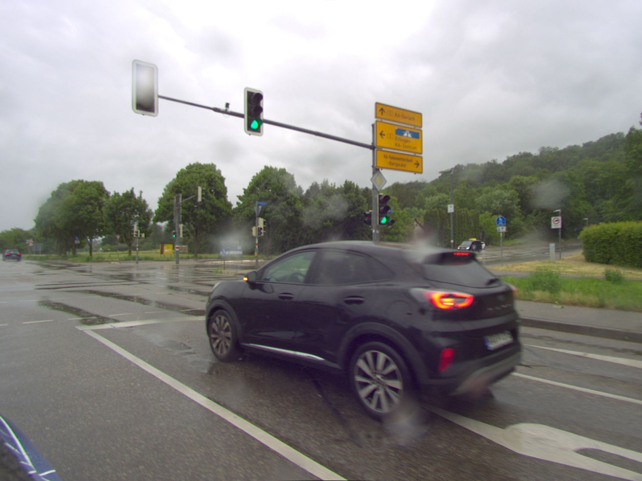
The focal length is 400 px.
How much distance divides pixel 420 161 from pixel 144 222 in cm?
4730

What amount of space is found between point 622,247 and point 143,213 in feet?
169

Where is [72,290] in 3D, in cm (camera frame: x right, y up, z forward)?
(-918, -177, 1507)

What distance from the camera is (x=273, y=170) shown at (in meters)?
50.4

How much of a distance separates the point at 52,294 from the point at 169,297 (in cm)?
407

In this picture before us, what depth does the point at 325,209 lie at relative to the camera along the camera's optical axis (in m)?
53.6

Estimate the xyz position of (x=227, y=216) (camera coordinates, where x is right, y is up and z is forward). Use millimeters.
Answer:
(-12077, 2993, 52246)

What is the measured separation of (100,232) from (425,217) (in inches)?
2203

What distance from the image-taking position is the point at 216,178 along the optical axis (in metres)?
51.2

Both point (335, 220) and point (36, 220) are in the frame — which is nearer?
point (335, 220)

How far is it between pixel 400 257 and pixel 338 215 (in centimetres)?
5014

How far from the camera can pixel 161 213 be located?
48.8m

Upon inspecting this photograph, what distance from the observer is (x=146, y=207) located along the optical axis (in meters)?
54.0

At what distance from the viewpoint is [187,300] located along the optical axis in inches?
469

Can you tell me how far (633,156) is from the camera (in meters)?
72.0

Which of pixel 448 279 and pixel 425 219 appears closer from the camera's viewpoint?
pixel 448 279

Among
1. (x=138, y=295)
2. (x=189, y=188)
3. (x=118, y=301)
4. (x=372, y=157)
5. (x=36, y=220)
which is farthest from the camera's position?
(x=36, y=220)

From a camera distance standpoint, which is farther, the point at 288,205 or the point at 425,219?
the point at 425,219

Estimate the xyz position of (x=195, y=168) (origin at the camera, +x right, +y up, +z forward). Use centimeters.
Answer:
(-1597, 893, 5163)

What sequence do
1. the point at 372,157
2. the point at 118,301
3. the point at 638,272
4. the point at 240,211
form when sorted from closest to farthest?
the point at 118,301, the point at 372,157, the point at 638,272, the point at 240,211

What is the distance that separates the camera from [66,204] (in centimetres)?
5610

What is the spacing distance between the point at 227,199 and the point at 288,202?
1075 centimetres

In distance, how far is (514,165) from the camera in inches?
936
